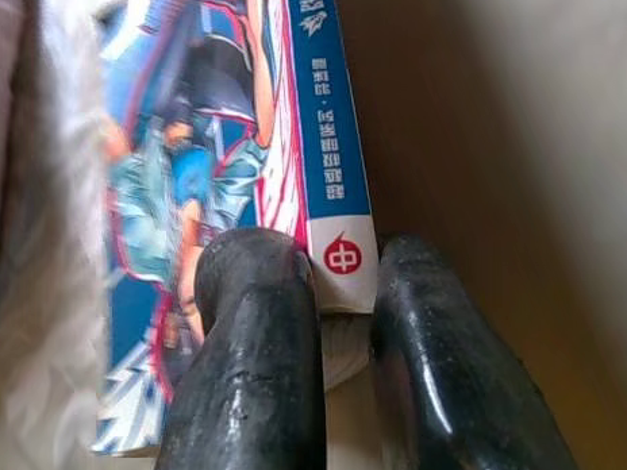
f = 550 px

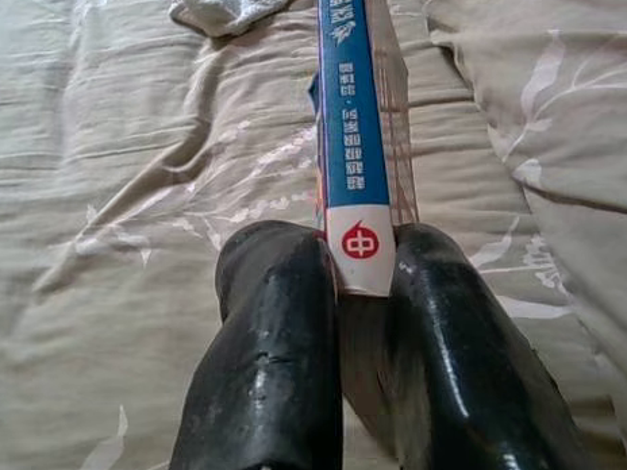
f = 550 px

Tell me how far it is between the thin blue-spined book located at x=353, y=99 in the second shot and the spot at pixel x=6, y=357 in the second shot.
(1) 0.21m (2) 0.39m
(2)
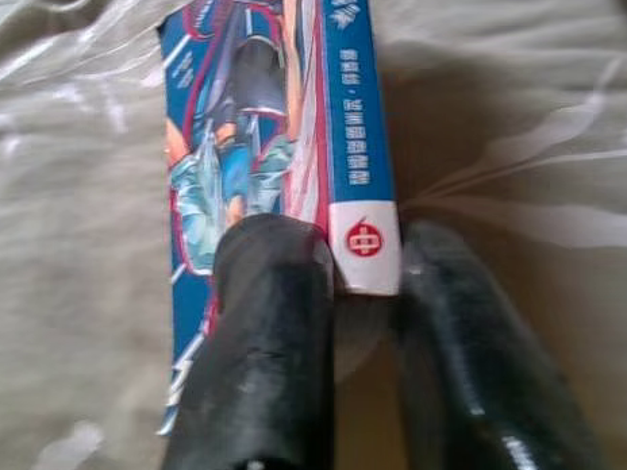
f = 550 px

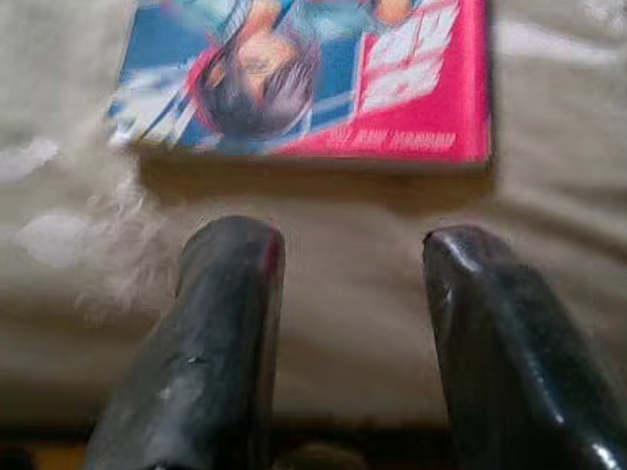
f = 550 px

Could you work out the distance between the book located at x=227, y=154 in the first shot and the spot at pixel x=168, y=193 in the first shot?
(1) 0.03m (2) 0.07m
(1)
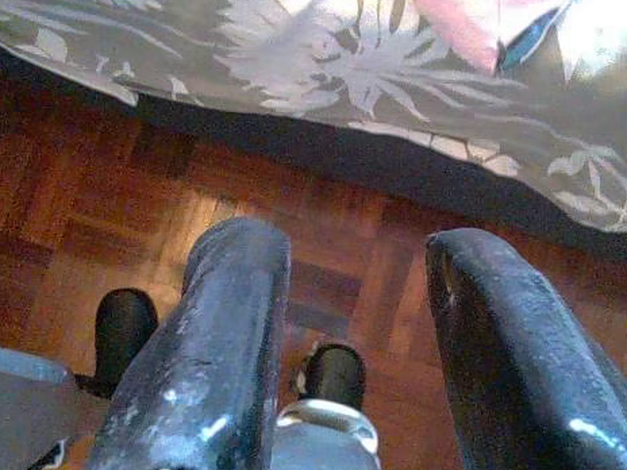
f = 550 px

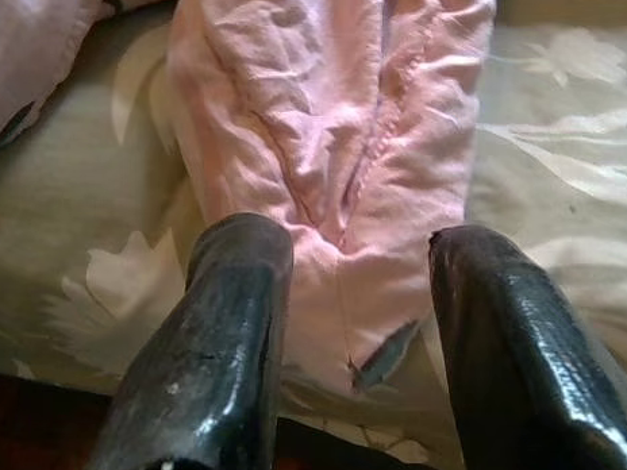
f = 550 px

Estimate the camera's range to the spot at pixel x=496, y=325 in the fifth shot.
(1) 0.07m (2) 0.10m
(1)
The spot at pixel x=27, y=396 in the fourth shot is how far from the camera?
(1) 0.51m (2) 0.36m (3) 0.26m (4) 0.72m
(3)
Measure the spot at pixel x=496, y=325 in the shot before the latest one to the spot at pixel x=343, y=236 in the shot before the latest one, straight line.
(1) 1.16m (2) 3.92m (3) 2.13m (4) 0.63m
(4)
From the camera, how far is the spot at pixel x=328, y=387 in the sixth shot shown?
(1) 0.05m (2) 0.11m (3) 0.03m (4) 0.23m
(4)
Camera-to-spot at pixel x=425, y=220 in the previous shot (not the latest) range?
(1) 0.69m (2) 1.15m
(1)
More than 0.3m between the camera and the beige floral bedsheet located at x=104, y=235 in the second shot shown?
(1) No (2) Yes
(2)
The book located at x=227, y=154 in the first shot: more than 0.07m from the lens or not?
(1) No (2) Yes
(2)
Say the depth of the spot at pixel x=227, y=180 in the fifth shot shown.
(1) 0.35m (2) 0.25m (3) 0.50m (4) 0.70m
(4)
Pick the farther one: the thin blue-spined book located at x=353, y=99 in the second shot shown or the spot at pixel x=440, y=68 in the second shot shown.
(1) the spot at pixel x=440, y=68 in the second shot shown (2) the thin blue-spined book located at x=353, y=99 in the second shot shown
(1)
